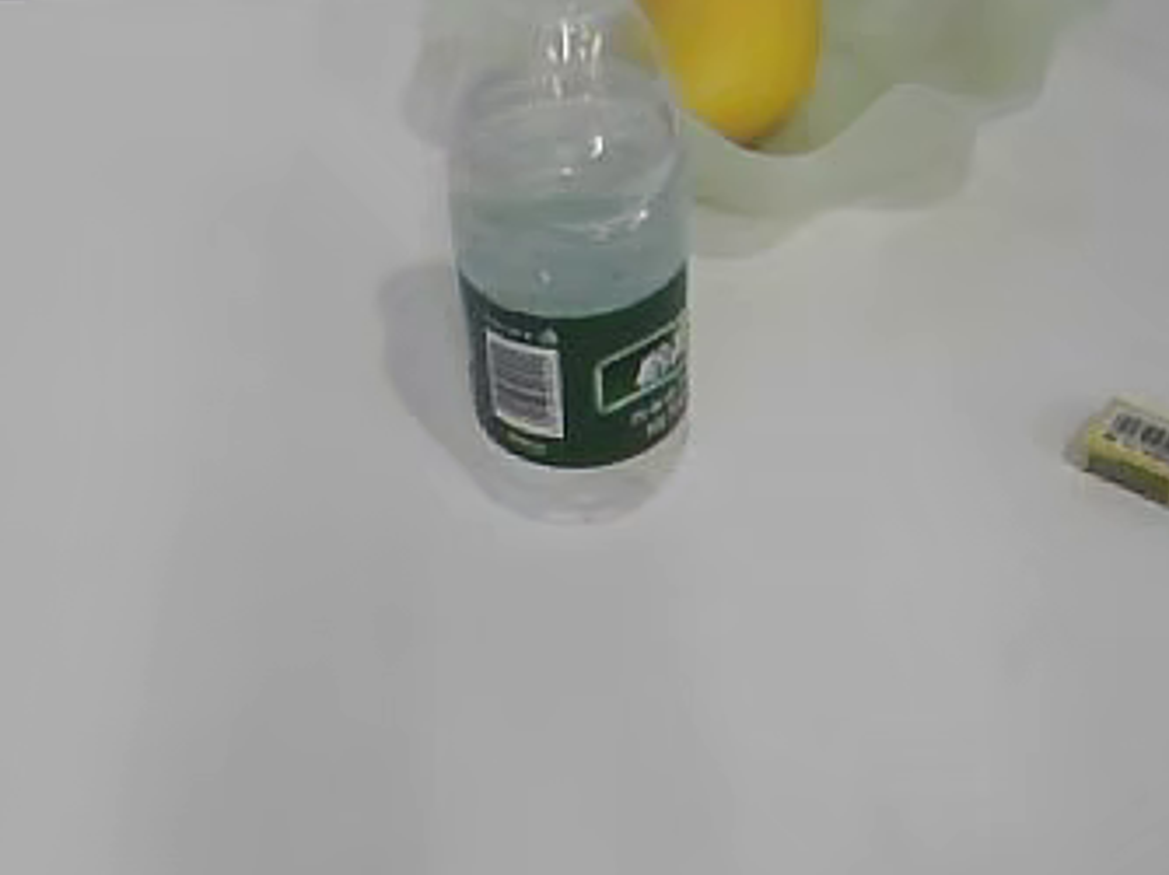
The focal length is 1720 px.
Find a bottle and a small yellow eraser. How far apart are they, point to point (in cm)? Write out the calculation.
Bottle: at (565, 169), depth ≈ 39.5 cm
Small yellow eraser: at (1142, 449), depth ≈ 47.5 cm
Difference in the image plane ≈ 16.6 cm
Depth difference = 47.5 - 39.5 = 8.0 cm
Straight-line distance = √(difference in the image plane² + depth difference²) = √(16.6² + 8.0²) = 18.4 cm
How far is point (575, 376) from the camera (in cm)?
43.0
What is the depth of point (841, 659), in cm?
44.2
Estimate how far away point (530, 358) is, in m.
0.43
